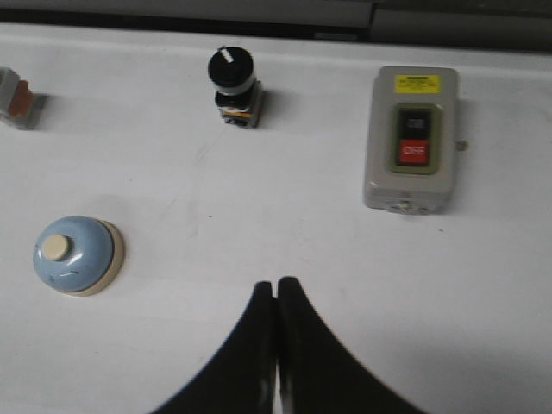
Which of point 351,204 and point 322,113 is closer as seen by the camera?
point 351,204

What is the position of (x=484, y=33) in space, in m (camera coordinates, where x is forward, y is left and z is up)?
(0.358, -0.176, 0.137)

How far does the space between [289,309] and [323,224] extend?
0.248m

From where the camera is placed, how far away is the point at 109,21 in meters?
0.420

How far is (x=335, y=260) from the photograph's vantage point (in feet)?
1.080

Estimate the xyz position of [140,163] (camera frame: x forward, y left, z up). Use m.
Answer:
(0.371, 0.116, 0.029)

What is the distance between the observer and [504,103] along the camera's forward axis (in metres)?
0.355

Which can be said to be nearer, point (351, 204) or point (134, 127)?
point (351, 204)

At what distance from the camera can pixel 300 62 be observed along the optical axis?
387 mm

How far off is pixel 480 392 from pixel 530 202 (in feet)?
0.477

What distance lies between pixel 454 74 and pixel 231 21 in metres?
0.207

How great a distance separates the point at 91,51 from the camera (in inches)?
16.20

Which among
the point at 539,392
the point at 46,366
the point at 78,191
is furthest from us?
the point at 78,191

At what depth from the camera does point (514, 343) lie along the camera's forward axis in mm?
298

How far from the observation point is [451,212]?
33.1 centimetres

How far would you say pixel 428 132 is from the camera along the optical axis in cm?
29.7

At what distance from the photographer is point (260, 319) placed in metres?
0.089

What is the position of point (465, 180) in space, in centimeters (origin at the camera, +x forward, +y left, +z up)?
(33.8, -15.2, 1.3)

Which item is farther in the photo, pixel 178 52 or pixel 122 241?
pixel 178 52

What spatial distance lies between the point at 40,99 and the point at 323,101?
0.861ft

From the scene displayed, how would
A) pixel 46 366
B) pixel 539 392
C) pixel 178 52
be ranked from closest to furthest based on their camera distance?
pixel 539 392 → pixel 46 366 → pixel 178 52

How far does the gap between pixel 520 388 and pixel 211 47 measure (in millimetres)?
368

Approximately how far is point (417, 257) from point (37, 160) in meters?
0.333
